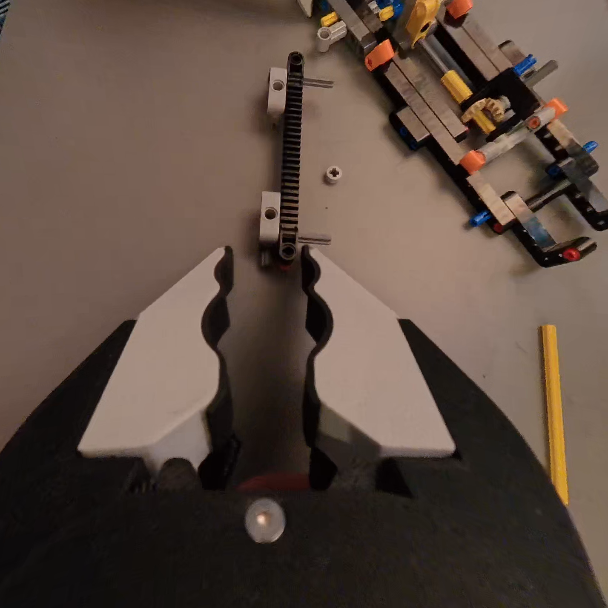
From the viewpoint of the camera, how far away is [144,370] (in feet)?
0.25

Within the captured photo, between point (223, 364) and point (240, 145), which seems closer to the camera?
point (223, 364)

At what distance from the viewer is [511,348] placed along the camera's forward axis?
0.17 meters

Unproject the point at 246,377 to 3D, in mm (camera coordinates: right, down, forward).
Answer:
(-25, 30, 144)

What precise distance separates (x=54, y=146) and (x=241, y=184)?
9.0 centimetres

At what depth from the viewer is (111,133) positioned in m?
0.15

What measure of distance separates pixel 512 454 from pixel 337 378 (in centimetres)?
3.4

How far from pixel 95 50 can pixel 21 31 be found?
39 millimetres

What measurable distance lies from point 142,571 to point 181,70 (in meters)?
0.20

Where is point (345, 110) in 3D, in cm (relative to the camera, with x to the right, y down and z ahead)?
(2.0, -10.1, 17.4)

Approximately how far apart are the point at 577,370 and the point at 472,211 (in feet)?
0.28

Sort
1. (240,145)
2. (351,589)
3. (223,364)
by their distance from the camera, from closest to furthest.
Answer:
1. (351,589)
2. (223,364)
3. (240,145)

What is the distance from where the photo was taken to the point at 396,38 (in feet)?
0.56

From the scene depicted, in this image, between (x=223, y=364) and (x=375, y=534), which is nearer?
(x=375, y=534)

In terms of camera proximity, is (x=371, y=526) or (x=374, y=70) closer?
(x=371, y=526)

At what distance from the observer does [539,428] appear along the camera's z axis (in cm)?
16.1

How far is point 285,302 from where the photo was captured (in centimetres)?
15.3

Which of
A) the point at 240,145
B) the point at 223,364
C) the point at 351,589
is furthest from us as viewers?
the point at 240,145

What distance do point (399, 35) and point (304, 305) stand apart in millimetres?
144

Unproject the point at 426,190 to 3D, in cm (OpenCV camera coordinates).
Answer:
(5.9, -5.7, 17.3)

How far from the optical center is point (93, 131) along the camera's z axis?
0.15 meters

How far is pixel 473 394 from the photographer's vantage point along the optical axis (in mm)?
79

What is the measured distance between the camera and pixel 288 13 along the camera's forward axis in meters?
0.18
